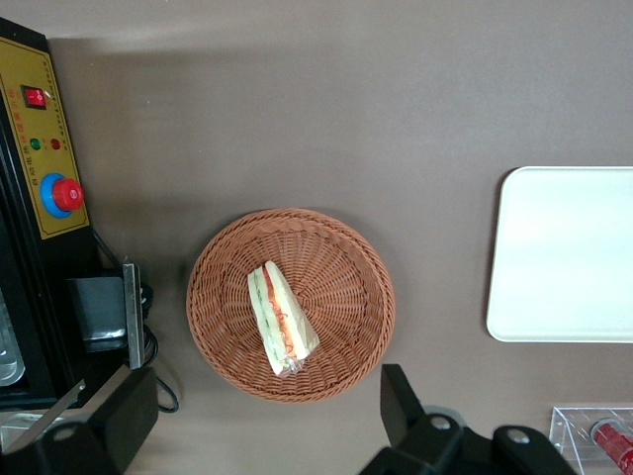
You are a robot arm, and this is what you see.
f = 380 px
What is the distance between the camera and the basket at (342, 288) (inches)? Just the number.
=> 22.5
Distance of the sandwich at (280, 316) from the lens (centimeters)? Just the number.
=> 50.5
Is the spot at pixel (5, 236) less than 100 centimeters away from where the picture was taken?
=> yes
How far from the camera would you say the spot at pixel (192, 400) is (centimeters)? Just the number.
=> 64.5
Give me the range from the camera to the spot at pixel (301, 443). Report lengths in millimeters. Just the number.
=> 658
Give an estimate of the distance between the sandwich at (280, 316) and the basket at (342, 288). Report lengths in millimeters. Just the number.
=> 112
